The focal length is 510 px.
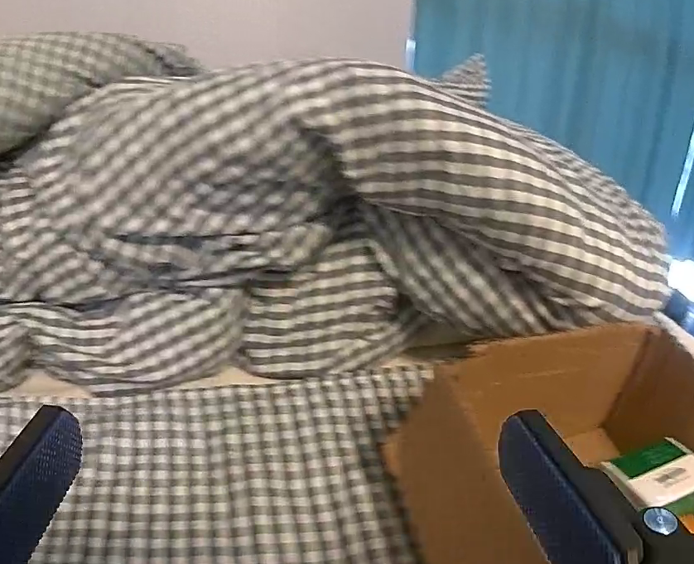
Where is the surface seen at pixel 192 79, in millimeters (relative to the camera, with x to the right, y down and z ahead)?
(-142, -191, 439)

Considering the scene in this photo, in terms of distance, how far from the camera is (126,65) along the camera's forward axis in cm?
52.4

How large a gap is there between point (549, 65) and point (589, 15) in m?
0.263

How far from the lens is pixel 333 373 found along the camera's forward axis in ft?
1.858

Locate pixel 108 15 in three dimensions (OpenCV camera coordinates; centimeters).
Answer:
(-57.1, -66.0, 103.8)

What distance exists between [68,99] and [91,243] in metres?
0.173

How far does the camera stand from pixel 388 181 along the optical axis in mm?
458

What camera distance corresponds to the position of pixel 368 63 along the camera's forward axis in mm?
438

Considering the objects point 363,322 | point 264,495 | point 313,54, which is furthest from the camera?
point 313,54

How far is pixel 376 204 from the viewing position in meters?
0.492

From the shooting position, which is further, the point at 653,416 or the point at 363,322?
the point at 363,322

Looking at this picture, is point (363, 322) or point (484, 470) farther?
point (363, 322)

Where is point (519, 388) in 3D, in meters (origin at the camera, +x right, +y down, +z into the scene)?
(0.158, 0.097, 0.441)

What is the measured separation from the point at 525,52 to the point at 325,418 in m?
1.459

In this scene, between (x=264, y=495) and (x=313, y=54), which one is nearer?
(x=264, y=495)

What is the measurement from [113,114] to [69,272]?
0.569 ft

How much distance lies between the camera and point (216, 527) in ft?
1.324

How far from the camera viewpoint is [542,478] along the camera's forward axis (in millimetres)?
96

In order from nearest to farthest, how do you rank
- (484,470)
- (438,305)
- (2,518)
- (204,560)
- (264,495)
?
(2,518) → (484,470) → (204,560) → (264,495) → (438,305)

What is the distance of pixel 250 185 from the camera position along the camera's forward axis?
465mm

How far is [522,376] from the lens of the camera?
1.424 ft

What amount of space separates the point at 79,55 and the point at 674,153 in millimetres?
2344

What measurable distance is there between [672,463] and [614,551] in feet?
1.336
